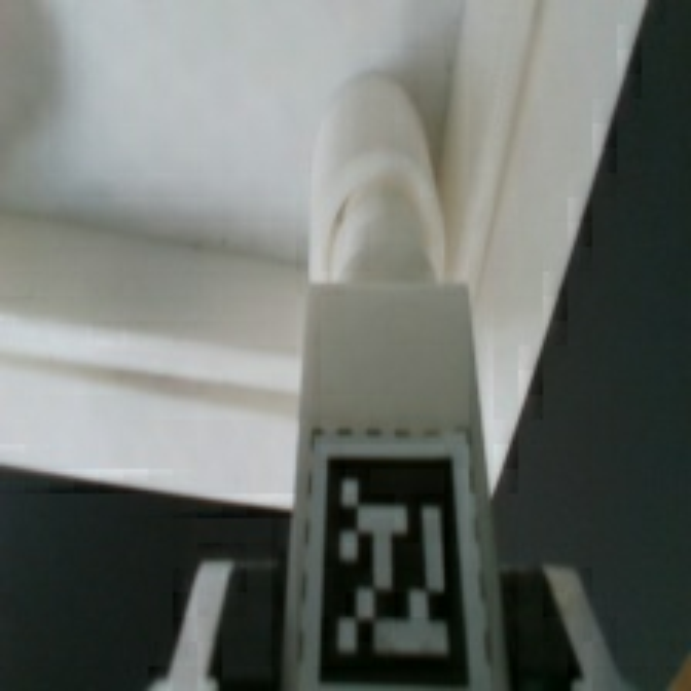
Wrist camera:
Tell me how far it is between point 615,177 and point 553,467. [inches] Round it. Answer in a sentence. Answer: The distance of point 615,177 from point 553,467 is about 3 inches.
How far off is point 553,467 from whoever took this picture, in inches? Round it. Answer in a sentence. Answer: Point 553,467 lies at roughly 8 inches from the camera.
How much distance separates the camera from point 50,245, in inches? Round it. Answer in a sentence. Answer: The estimated depth of point 50,245 from the camera is 5 inches.
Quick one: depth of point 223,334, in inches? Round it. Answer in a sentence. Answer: The z-distance from the camera to point 223,334 is 5 inches.
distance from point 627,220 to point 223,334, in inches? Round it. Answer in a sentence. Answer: Point 627,220 and point 223,334 are 5 inches apart.
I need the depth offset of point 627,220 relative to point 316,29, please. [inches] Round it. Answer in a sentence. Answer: The distance from the camera to point 627,220 exceeds that to point 316,29 by 1 inch.
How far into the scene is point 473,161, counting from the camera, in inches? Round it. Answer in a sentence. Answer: In this image, the depth of point 473,161 is roughly 5 inches.
